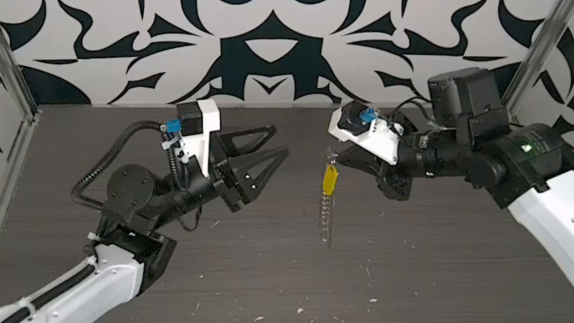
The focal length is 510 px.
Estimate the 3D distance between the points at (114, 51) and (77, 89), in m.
0.17
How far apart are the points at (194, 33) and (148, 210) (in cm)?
63.5
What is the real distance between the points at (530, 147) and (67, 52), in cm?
97.5
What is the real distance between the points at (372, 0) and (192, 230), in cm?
65.2
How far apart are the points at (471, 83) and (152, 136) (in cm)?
35.7
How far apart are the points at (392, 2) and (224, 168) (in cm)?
65.1
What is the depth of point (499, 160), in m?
0.50
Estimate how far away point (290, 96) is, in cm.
125.4
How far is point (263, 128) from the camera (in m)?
0.67
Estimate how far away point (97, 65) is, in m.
1.17
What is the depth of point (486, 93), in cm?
53.5
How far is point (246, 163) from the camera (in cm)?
61.6
